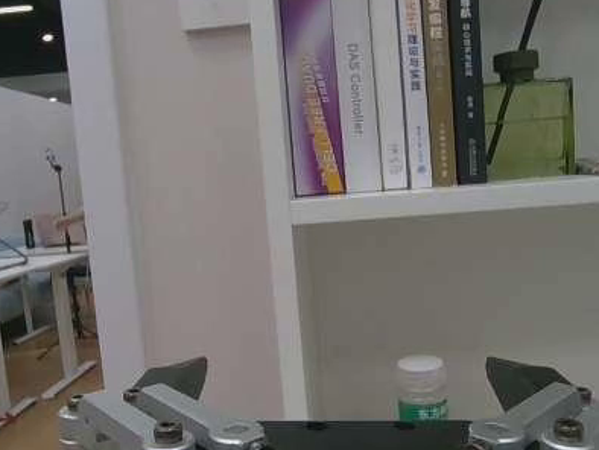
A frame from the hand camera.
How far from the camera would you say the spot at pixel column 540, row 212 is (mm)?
673 mm
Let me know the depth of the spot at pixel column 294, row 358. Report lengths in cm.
46.1 cm
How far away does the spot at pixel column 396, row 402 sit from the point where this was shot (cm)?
70.6 cm
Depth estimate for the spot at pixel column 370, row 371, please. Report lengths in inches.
27.7 in
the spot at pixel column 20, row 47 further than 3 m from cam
Yes
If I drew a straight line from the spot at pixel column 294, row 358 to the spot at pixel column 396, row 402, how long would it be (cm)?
29.3 cm
